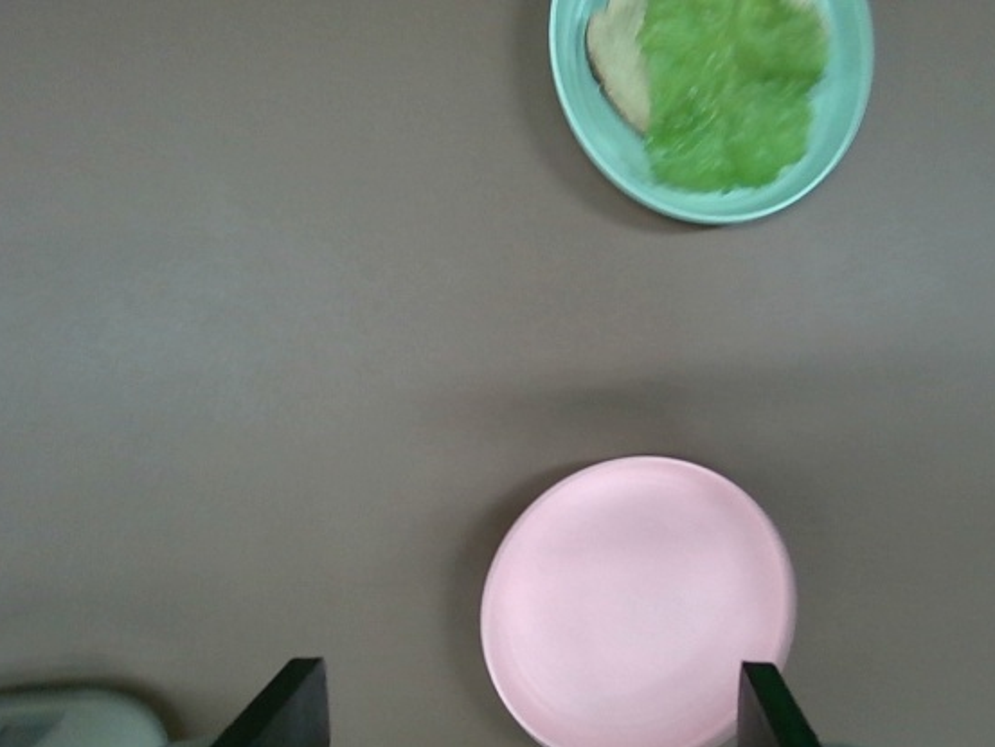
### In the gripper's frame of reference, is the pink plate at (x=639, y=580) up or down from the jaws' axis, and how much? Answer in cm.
The TCP, moving up or down in the end effector's frame to center on the pink plate at (x=639, y=580), needs to go 5.6 cm down.

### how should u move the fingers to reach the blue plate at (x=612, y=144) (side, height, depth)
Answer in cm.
Travel 3.2 cm right, 21.5 cm up and 27.0 cm forward.

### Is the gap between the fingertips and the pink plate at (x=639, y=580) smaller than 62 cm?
yes

